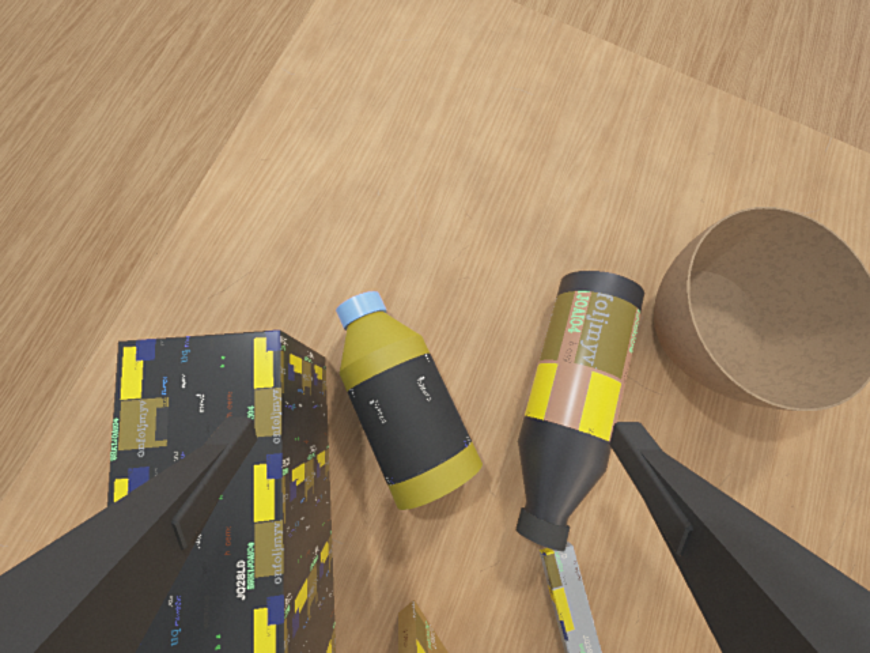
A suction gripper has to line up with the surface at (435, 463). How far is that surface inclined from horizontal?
5°

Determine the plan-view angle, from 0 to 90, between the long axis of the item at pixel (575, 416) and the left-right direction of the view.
72°

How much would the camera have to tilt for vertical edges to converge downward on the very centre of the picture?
12°

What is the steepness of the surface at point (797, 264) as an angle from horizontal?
73°

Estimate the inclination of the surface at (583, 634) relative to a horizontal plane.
0°

